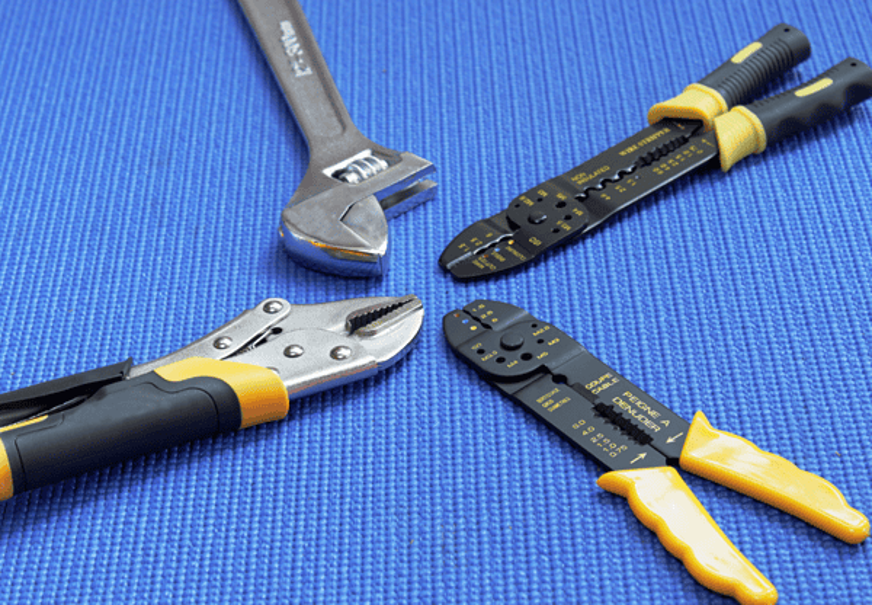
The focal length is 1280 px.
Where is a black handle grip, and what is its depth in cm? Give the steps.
Position in the image: (759, 64)
Edges: (717, 90), (804, 35)
Apparent size = sqrt((804 - 717)**2 + (90 - 35)**2) = 103 px
Real size ~ 4.3 cm
Depth = focal length * real size / apparent size = 1280 * 4.3 / 103 = 53.4 cm
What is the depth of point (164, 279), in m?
0.486
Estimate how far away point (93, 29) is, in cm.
59.2
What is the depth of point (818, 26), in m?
0.572
